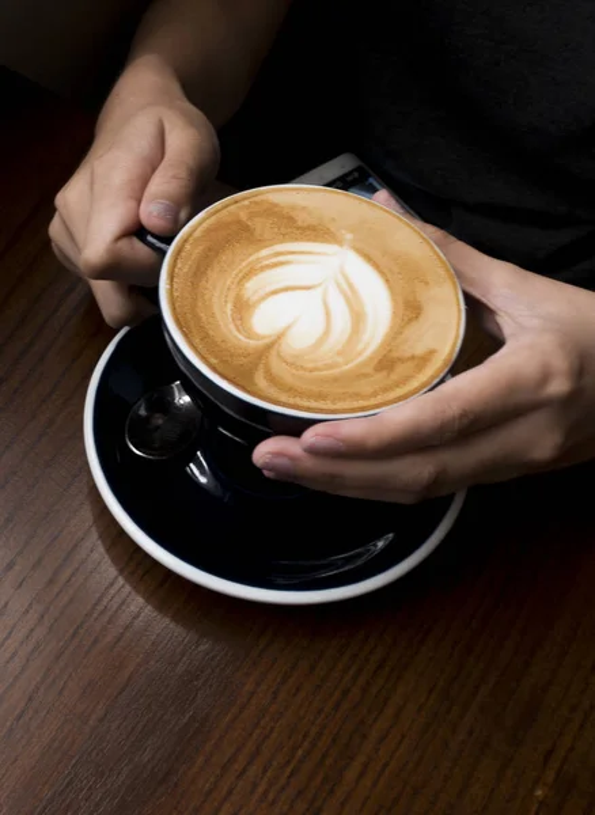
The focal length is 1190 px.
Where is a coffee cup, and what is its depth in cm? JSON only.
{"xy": [306, 307], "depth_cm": 42.7}
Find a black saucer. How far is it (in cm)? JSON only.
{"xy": [241, 519], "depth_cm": 45.8}
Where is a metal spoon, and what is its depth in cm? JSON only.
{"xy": [163, 423], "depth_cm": 47.5}
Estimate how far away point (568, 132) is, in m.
0.50
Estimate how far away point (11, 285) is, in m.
0.50
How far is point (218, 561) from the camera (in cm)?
43.5
